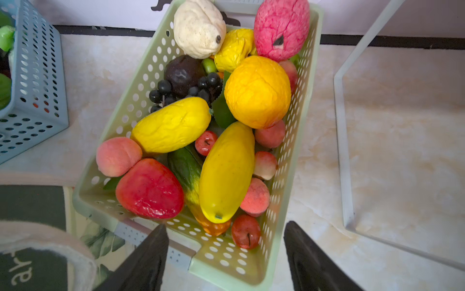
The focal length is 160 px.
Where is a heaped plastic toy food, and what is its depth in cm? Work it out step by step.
Position in the image: (257, 90)
Opposite edges: (231, 74), (287, 110)
Span in the image = sqrt((287 - 231)^2 + (110 - 74)^2) = 67 px
Physical span ≈ 7.0 cm
Depth = focal length * physical span / span in the image = 160 * 7.0 / 67 = 16.7 cm
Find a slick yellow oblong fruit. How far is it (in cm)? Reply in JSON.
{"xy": [226, 171], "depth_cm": 15.7}
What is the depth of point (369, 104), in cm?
23.4
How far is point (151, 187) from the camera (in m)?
0.168
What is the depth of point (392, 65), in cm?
24.7
